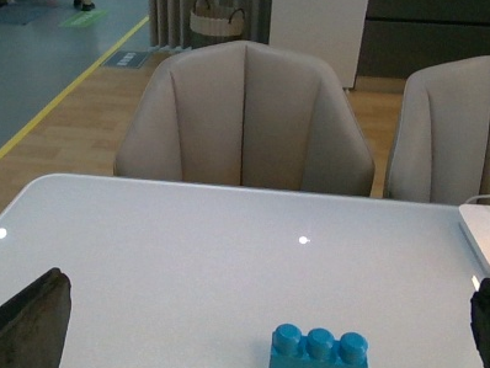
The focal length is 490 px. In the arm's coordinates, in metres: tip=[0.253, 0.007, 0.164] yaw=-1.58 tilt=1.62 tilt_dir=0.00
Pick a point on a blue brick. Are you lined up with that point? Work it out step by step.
Blue brick: at (319, 357)
Spot straight below the gripper: below the image
Gap right in the image ≈ 0.092 m
Gap up in the image ≈ 0.265 m
Image right, in the arm's axes = (cos(yaw), sin(yaw)) = (cos(-1.58), sin(-1.58)) = (-0.009, -1.000)
Image up, in the arm's axes = (-sin(yaw), cos(yaw)) = (1.000, -0.009)
Move = gap right × image right + gap up × image up = 0.092 × (-0.009, -1.000) + 0.265 × (1.000, -0.009) = (0.264, -0.094) m
Target = tip + move = (0.253, 0.007) + (0.264, -0.094) = (0.517, -0.087) m
Length of the move = √(0.264² + (-0.094)²) = 0.280 m
Lined up (within 0.02 m)? 0.280 ≥ 0.02, so no
